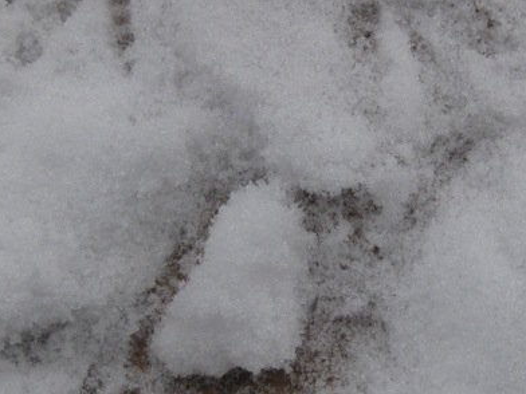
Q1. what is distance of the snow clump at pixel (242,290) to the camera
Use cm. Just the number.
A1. 13.2

